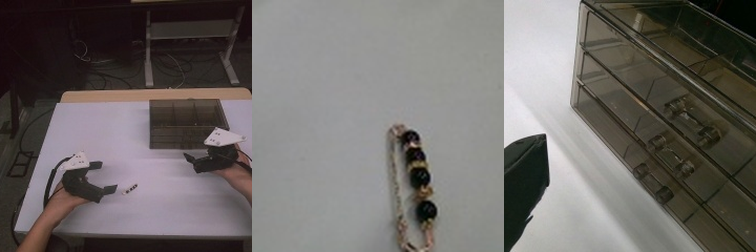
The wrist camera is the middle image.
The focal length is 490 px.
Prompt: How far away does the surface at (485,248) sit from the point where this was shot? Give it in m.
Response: Close to 0.179 m.

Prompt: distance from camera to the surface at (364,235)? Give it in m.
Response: Close to 0.169 m.

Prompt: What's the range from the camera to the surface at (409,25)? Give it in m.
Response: I'd estimate 0.248 m.

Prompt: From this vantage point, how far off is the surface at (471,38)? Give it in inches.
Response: Maybe 10.0 in.

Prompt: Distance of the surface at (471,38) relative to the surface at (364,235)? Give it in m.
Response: roughly 0.130 m

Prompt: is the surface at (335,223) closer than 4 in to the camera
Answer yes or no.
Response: No

